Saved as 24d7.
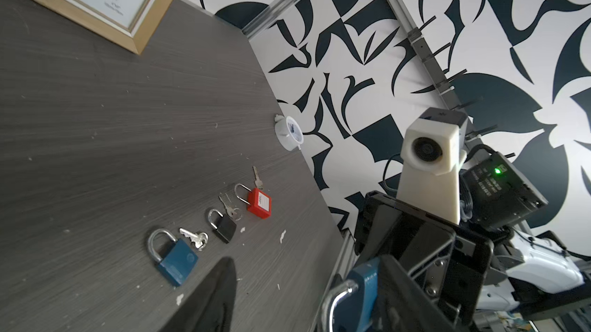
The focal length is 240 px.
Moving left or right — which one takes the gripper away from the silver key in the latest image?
right
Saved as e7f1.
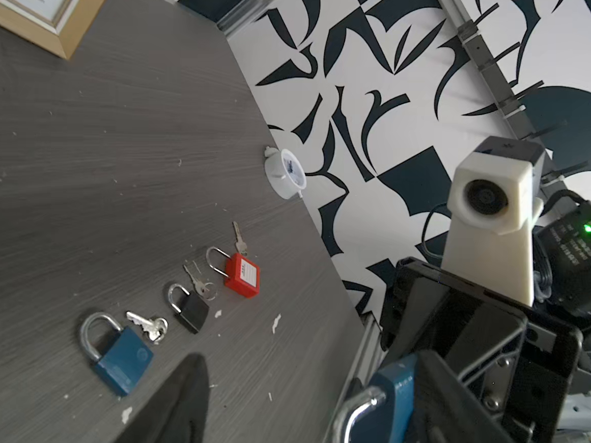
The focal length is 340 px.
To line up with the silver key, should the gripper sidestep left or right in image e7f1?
left
